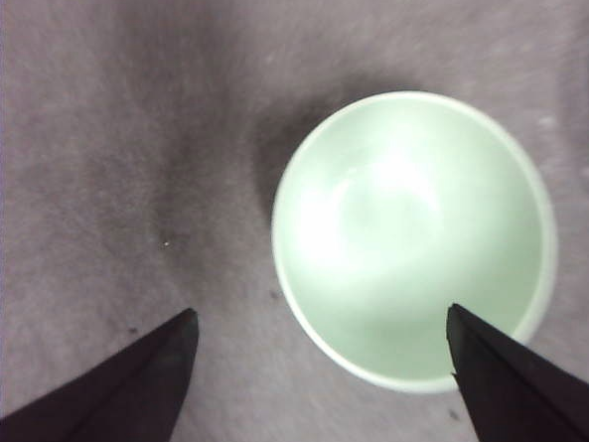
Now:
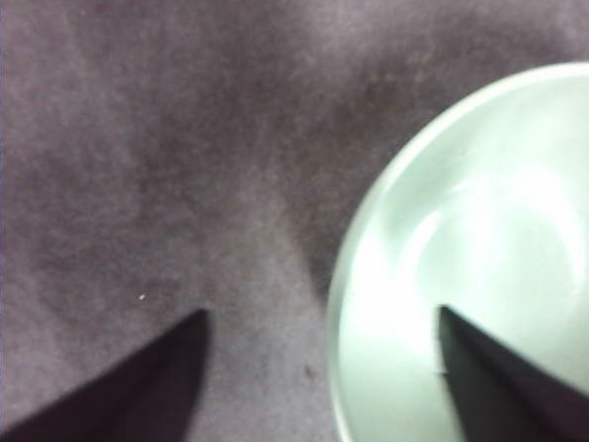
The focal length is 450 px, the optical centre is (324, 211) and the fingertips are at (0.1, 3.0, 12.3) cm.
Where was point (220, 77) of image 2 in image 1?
[215, 112]
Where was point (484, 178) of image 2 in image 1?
[374, 164]
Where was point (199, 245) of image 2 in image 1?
[202, 212]
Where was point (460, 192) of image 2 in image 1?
[360, 168]
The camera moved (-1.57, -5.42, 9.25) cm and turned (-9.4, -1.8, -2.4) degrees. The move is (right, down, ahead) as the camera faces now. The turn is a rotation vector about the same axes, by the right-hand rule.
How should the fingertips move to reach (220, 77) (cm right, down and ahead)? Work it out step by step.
Match in image 1: (215, 112)
Lens distortion: small
With the camera's turn undone = (215, 112) rotated by (9.4, 1.8, 2.4) degrees = (231, 27)
Disparity in y = 27 - 77 = -50 px
Pixels from centre = 27 - 211 = -184 px
Depth = (focal length · move down - pixels from centre · move ahead) / disparity = (450 · (-5.42) - (-184) · 9.25) / (-50) = (-2439 - (-1702)) / (-50) = -737 / (-50) = 14.7 cm
Right of the camera = (x - centre x) · depth / focal length = (220 - 324) · 14.7 / 450 = -3.4 cm
Down from the camera = (y - centre y) · depth / focal length = (77 - 211) · 14.7 / 450 = -4.4 cm
From the fingertips = (right, down, depth) - fingertips = (-3.4, -4.4, 14.7) - (0.1, 3.0, 12.3) = (-3.5, -7.4, 2.4) cm
Is that point where the fingertips would close? no
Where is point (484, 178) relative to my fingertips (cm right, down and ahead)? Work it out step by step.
Match in image 1: (374, 164)
Lens distortion: small
With the camera's turn undone = (374, 164) rotated by (9.4, 1.8, 2.4) degrees = (394, 90)
Disparity in x = 394 - 484 = -90 px
Pixels from centre = 394 - 324 = 70 px
Depth = (focal length · move right - pixels from centre · move ahead) / disparity = (450 · (-1.57) - 70 · 9.25) / (-90) = (-706.5 - 647.5) / (-90) = -1354 / (-90) = 15.0 cm
Right of the camera = (x - centre x) · depth / focal length = (484 - 324) · 15.0 / 450 = 5.3 cm
Down from the camera = (y - centre y) · depth / focal length = (178 - 211) · 15.0 / 450 = -1.1 cm
From the fingertips = (right, down, depth) - fingertips = (5.3, -1.1, 15.0) - (0.1, 3.0, 12.3) = (5.2, -4.1, 2.7) cm
Is that point where the fingertips would close? no
